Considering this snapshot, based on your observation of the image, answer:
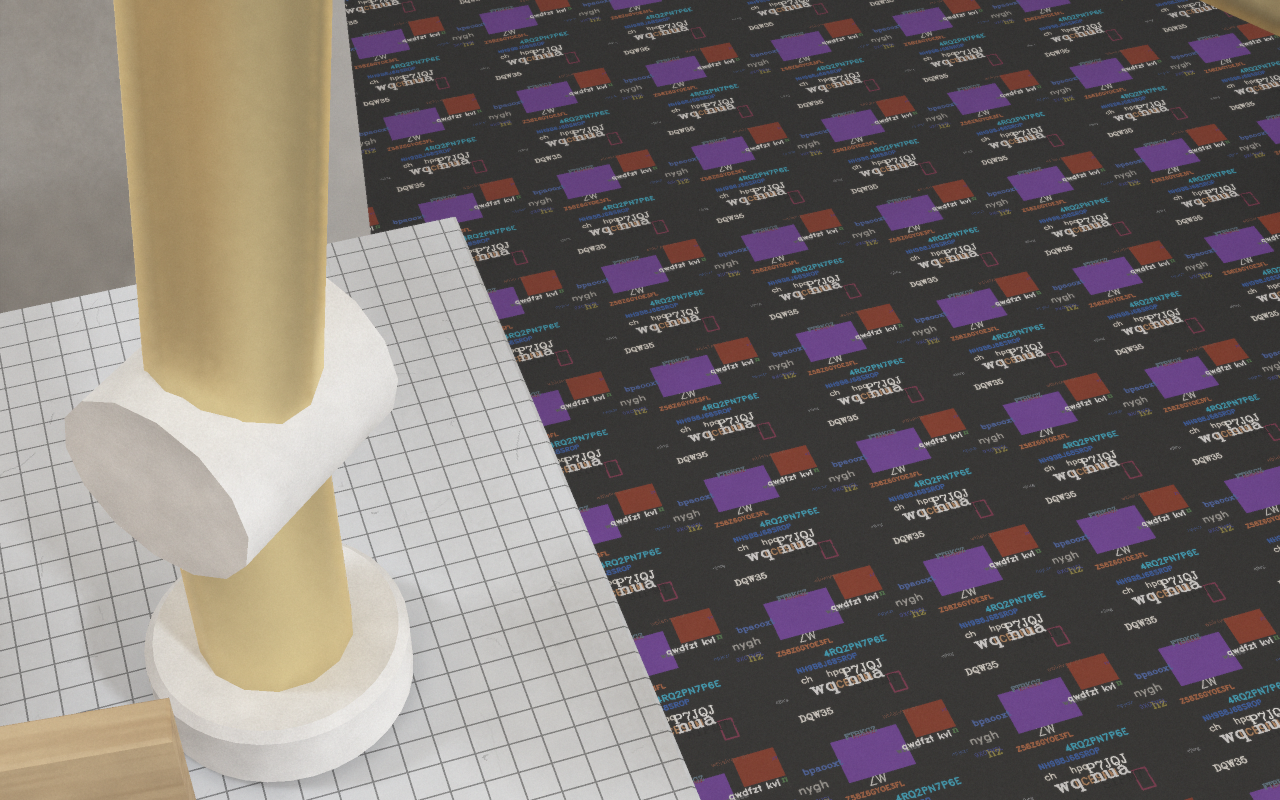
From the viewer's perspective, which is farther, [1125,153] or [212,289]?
[1125,153]

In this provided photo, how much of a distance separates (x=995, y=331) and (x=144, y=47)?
1.562 metres

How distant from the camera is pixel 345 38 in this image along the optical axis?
141.1 centimetres

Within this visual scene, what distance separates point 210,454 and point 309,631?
13.6 centimetres

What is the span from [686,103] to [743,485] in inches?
22.74

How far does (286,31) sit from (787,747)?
122.0 centimetres

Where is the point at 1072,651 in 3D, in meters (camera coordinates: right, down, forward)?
(0.379, 0.220, 1.795)

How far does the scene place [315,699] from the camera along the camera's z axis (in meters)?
0.836

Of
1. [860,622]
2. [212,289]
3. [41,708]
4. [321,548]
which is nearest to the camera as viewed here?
[212,289]

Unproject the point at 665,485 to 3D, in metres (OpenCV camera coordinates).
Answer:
(0.024, 0.080, 1.924)

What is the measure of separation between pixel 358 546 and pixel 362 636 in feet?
0.282

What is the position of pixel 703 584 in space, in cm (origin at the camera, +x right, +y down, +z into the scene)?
(5.7, 16.6, 184.2)

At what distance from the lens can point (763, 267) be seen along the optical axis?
213.4 centimetres

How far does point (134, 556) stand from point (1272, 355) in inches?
55.91

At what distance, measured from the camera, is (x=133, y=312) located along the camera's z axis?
104.1 cm

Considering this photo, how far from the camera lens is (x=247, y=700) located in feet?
2.739

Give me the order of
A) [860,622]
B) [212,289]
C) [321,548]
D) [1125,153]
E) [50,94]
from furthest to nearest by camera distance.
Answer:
[1125,153], [860,622], [50,94], [321,548], [212,289]

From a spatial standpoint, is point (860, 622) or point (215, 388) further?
point (860, 622)

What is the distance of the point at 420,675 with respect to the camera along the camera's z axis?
0.887 metres

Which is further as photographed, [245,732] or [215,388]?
[245,732]

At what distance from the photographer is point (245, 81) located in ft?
1.962

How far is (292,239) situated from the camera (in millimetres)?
662

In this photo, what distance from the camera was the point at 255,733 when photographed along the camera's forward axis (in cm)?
82.5
